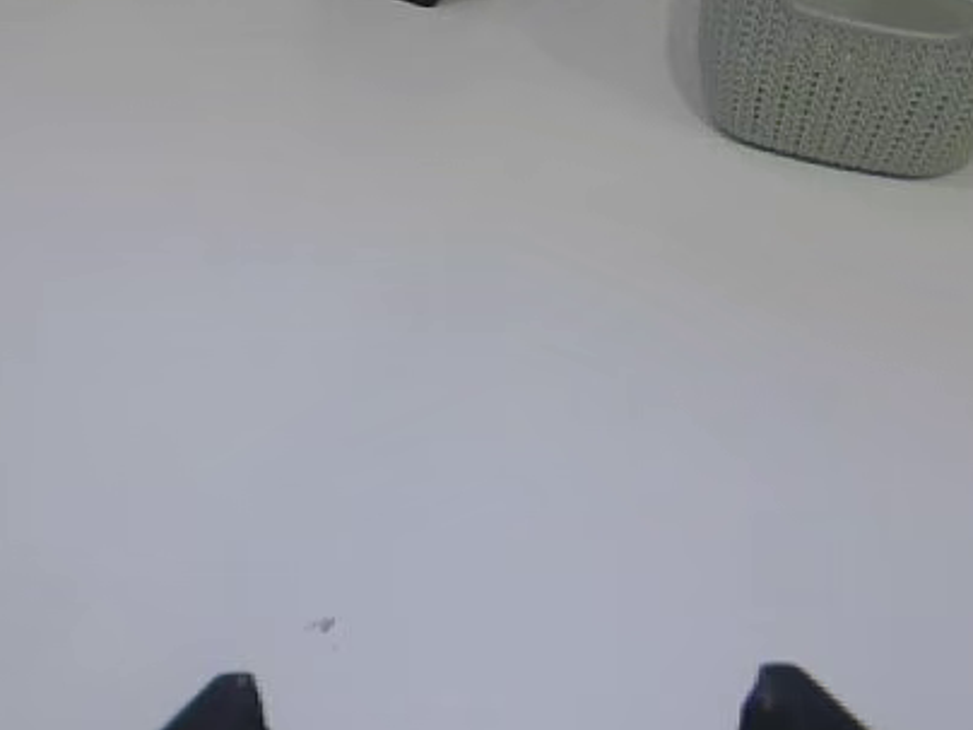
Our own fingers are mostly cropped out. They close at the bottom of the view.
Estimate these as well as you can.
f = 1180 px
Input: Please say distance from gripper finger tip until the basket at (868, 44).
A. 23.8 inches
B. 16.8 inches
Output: B.
